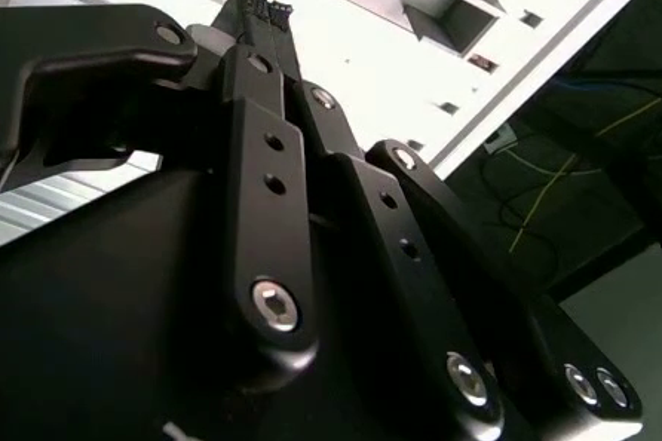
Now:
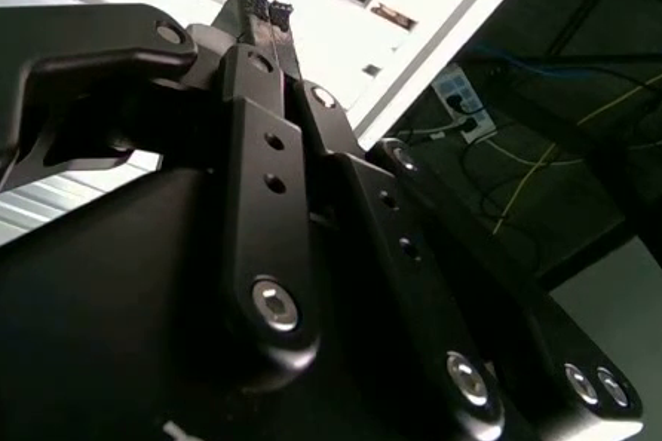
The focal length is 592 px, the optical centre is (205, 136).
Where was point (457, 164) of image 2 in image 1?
[478, 173]
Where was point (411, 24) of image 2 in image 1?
[492, 66]
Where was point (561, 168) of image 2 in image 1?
[581, 178]
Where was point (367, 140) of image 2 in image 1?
[440, 172]
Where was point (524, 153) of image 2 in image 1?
[545, 163]
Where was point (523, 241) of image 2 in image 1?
[540, 249]
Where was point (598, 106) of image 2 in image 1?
[619, 117]
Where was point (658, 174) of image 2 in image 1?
out of view
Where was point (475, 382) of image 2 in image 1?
on the gripper
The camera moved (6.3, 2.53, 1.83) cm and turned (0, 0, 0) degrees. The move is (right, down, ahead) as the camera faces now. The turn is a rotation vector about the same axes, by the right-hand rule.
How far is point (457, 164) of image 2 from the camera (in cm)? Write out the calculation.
Same point in image 1: (478, 173)
Lens distortion: small
Corrected for the turn = (478, 173) rotated by (0, 0, 0) degrees = (478, 173)
Disparity in x = 478 - 457 = 21 px
Pixels from centre = 478 - 205 = 273 px
Depth = (focal length * move right - pixels from centre * move ahead) / disparity = (592 * 6.3 - 273 * 1.83) / 21 = (3729.6 - 499.59) / 21 = 3230.01 / 21 = 153.8 cm
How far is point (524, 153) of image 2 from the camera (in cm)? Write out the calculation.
Same point in image 1: (545, 163)
Lens distortion: small
Corrected for the turn = (545, 163) rotated by (0, 0, 0) degrees = (545, 163)
Disparity in x = 545 - 524 = 21 px
Pixels from centre = 545 - 205 = 340 px
Depth = (focal length * move right - pixels from centre * move ahead) / disparity = (592 * 6.3 - 340 * 1.83) / 21 = (3729.6 - 622.2) / 21 = 3107.4 / 21 = 148.0 cm
